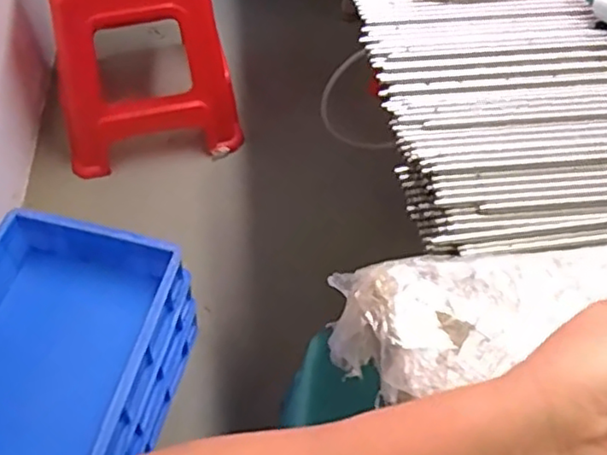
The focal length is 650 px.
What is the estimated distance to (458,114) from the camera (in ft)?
2.008

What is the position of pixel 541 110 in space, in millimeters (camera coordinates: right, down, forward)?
(227, -113, 639)

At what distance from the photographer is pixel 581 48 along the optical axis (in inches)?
26.95

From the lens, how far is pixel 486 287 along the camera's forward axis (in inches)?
19.00

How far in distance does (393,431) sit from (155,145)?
1237 millimetres

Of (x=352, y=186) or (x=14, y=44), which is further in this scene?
(x=352, y=186)

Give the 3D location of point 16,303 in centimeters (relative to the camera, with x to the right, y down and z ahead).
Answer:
(-46.7, 12.4, 104.5)

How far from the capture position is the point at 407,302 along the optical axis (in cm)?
47.3

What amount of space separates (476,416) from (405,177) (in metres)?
0.321

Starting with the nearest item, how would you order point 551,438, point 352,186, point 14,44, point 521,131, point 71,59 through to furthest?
1. point 551,438
2. point 521,131
3. point 71,59
4. point 14,44
5. point 352,186

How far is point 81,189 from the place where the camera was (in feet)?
4.780

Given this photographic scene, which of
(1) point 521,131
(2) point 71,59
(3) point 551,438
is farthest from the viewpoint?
(2) point 71,59

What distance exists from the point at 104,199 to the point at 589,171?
1.154 m

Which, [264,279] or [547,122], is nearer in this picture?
[547,122]

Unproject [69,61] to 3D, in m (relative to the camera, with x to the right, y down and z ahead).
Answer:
(-0.461, -0.327, 1.234)

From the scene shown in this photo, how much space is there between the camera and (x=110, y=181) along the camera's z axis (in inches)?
57.76

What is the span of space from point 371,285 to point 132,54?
1394 millimetres

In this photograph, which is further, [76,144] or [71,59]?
[76,144]

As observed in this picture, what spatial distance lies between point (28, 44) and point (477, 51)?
3.848 ft

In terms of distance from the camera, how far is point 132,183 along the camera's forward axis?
1.480 meters

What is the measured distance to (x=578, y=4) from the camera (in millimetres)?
726

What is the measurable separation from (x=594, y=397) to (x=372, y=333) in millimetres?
205

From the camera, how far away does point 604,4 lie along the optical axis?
679mm
